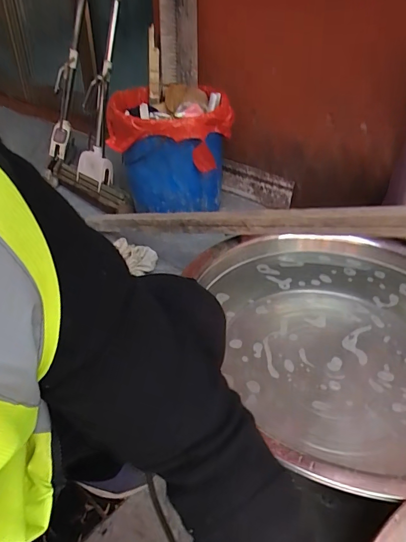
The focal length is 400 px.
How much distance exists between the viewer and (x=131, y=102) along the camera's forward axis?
122.3 cm

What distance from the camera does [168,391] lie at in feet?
0.847

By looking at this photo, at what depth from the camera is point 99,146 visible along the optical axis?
4.523 feet

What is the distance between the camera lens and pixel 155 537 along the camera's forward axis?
580 mm

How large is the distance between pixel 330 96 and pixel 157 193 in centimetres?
51.7

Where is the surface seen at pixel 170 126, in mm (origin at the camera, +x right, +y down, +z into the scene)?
(-83, -373, 1022)

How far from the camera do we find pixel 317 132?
45.44 inches

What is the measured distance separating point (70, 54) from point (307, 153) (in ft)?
3.070

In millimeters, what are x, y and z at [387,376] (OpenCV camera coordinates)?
(297, 170, 637)

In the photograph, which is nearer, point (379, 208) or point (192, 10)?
point (379, 208)

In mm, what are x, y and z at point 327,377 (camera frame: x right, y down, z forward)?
(199, 171, 631)

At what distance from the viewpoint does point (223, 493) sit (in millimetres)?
267

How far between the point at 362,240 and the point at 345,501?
0.549 m

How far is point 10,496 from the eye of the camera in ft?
0.871

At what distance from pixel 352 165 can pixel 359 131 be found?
0.549 ft

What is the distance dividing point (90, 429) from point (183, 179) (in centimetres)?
93.4

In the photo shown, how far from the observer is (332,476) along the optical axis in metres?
0.456

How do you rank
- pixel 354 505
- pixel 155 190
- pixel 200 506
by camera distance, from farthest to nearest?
pixel 155 190, pixel 354 505, pixel 200 506

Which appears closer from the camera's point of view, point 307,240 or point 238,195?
point 307,240

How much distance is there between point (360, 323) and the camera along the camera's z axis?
0.742m

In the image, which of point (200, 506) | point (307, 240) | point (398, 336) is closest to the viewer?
point (200, 506)

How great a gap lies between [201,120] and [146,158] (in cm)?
19.2

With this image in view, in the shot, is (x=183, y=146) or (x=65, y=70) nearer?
(x=183, y=146)
